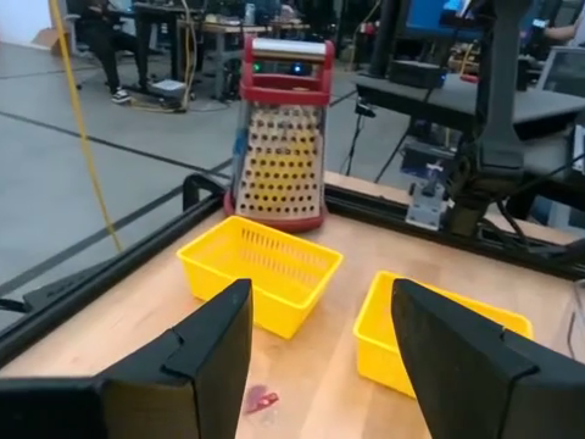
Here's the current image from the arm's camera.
The range from the camera to pixel (66, 357) is 14 inches.
The range from the camera to pixel (441, 404) is 3 inches.
The range from the camera to pixel (488, 255) is 23 inches.
The range from the camera to pixel (274, 78) is 20 inches.
The range from the camera to pixel (87, 34) is 162 inches.
The range from the camera to pixel (399, 59) is 41 inches.
Pixel (123, 57) sits 192 inches from the camera.
Pixel (399, 59) and pixel (123, 57) sit about 189 inches from each other.
